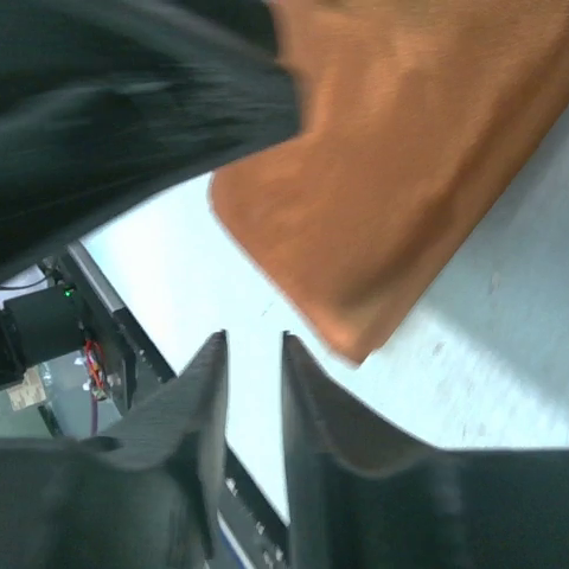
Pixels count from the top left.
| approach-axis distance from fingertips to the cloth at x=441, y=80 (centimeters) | 2.0 |
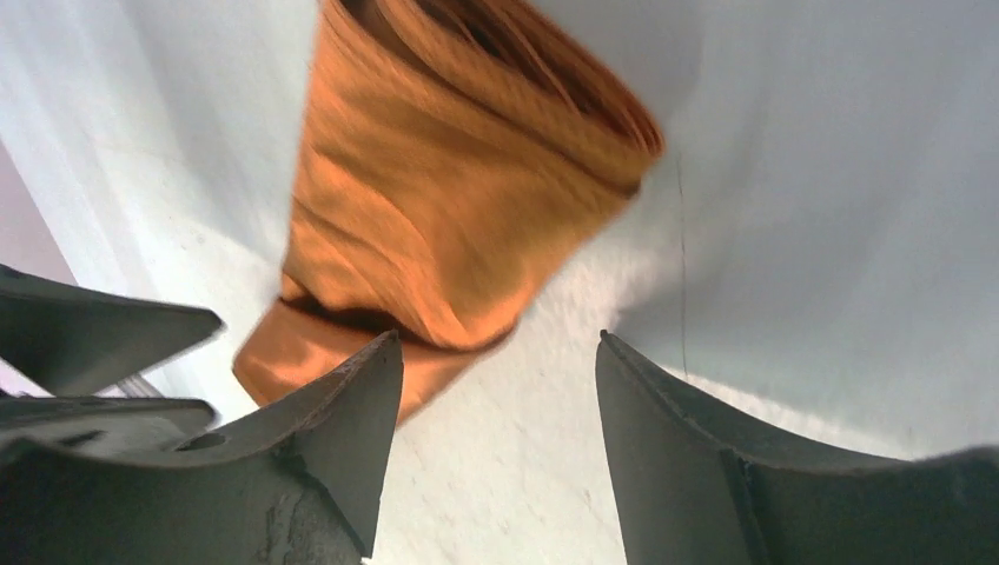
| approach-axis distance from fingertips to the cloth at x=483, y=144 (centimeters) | 2.8 |
